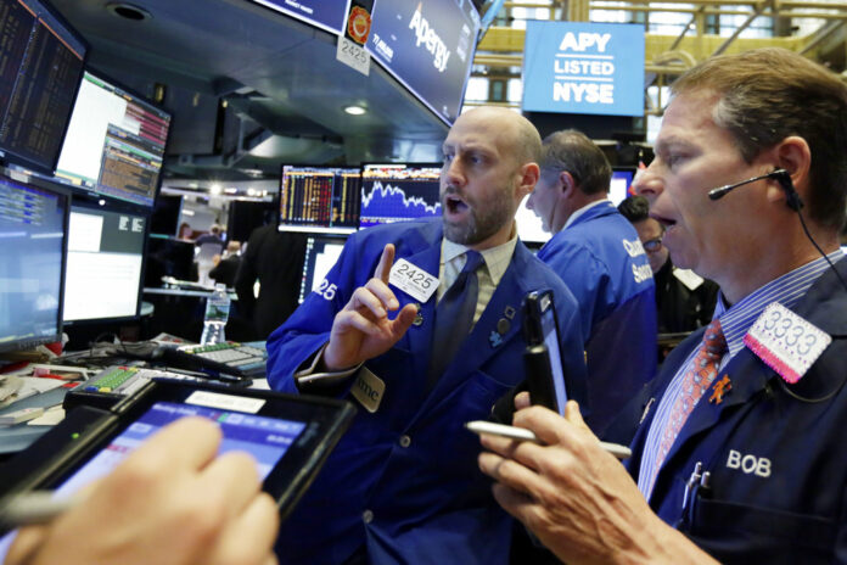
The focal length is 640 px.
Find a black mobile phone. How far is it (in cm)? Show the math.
Position in the image: (543, 352)
Opposite edges: (536, 291), (551, 409)
Size in pixels = √((551 − 536)² + (409 − 291)²) = 119 px
True size ≈ 10.3 cm
Distance = focal length × true size / size in pixels = 640 × 10.3 / 119 = 55.4 cm
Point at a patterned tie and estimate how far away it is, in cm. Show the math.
Position in the image: (693, 386)
Opposite edges: (654, 479), (719, 320)
Size in pixels = √((719 − 654)² + (479 − 320)²) = 172 px
True size ≈ 19.4 cm
Distance = focal length × true size / size in pixels = 640 × 19.4 / 172 = 72.2 cm
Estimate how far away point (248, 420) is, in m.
0.444
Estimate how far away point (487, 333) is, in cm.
86.6
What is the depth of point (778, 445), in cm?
58.3
